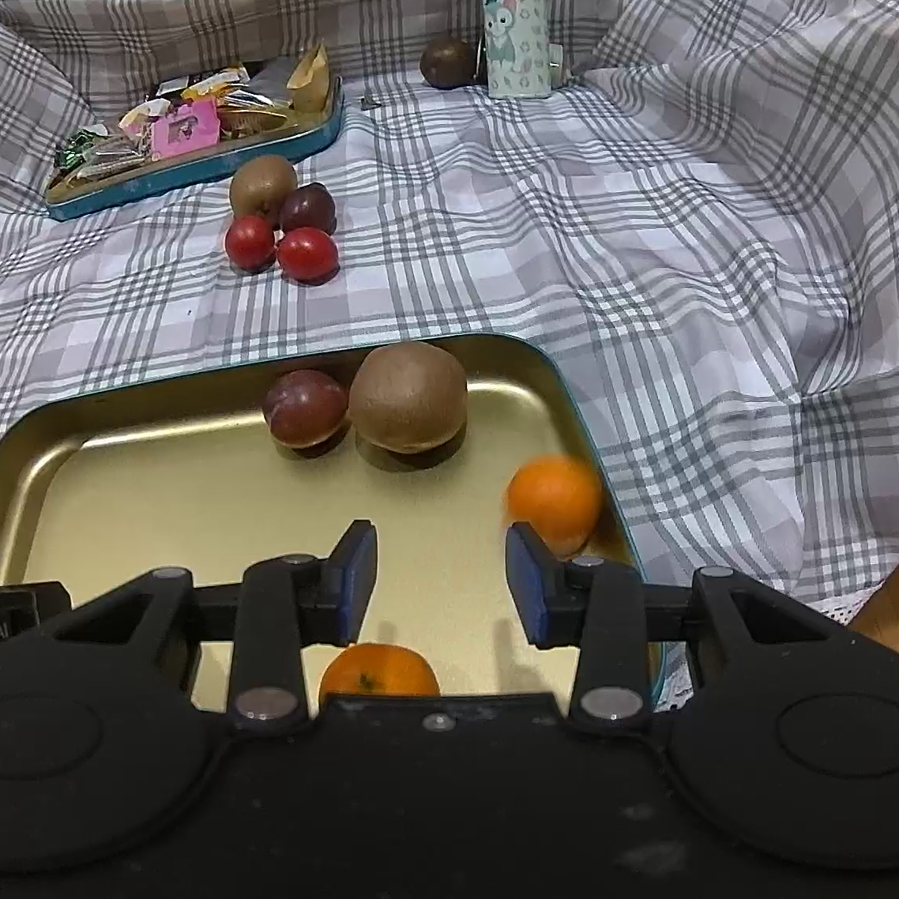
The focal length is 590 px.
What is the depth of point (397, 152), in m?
0.467
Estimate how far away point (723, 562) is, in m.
0.235
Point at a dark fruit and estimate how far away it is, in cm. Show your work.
Position in the image: (306, 404)
Opposite edges: (274, 438), (333, 379)
Size in the image = √((333 − 274)² + (438 − 379)²) = 83 px
True size ≈ 4.1 cm
Distance = focal length × true size ÷ size in the image = 590 × 4.1 ÷ 83 = 29.1 cm
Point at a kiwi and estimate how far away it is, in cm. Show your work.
Position in the image: (407, 397)
Opposite edges: (349, 397), (466, 397)
Size in the image = 466 − 349 = 117 px
True size ≈ 5.4 cm
Distance = focal length × true size ÷ size in the image = 590 × 5.4 ÷ 117 = 27.2 cm
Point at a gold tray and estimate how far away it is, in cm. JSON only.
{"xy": [99, 490], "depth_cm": 28.0}
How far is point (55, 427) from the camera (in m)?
0.289
